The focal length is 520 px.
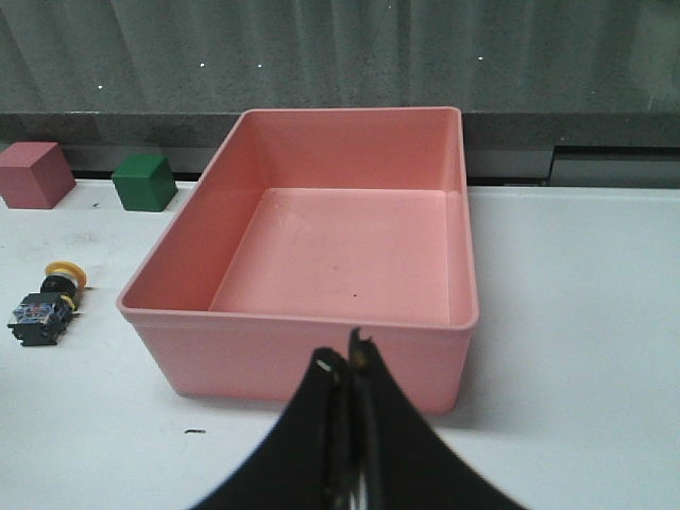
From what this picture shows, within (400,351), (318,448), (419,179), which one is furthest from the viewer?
(419,179)

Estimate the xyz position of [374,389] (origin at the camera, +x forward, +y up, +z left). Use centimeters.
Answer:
(9.2, -2.6, -0.7)

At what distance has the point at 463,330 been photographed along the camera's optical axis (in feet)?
1.032

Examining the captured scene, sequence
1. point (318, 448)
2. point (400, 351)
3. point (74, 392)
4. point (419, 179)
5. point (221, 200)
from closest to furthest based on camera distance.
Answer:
1. point (318, 448)
2. point (400, 351)
3. point (74, 392)
4. point (221, 200)
5. point (419, 179)

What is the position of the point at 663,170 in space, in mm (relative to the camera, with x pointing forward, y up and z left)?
(576, 79, -357)

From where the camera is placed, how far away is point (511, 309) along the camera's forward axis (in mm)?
461

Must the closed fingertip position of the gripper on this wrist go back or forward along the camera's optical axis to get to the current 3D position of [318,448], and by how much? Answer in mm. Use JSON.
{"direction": "back", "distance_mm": 42}

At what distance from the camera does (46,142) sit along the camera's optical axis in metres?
0.657

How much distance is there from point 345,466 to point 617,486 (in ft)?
1.090

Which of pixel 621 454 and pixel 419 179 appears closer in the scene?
pixel 621 454

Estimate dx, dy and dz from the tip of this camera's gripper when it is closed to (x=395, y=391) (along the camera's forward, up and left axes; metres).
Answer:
(-0.025, 0.006, -0.007)

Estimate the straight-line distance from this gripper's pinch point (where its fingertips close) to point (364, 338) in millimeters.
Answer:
217

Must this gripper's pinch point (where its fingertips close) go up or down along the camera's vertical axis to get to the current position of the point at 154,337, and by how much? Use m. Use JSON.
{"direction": "down", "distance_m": 0.034}

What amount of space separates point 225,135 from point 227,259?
174 mm

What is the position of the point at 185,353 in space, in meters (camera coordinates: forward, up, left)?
(0.373, -0.078, 0.107)

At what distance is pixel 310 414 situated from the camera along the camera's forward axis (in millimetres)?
84

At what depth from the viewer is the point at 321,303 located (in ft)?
1.571

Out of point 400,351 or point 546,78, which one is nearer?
point 400,351

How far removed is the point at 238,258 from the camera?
0.538 metres

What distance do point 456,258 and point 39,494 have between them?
351 millimetres

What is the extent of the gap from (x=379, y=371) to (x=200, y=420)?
33.6 centimetres

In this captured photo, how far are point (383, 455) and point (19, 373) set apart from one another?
473mm

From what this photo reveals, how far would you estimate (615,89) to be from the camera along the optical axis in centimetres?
57.2

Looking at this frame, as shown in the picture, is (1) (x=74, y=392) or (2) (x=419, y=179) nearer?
(1) (x=74, y=392)

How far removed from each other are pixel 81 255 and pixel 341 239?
0.930 ft

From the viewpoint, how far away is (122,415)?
1.332 ft

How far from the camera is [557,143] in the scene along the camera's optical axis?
0.564 metres
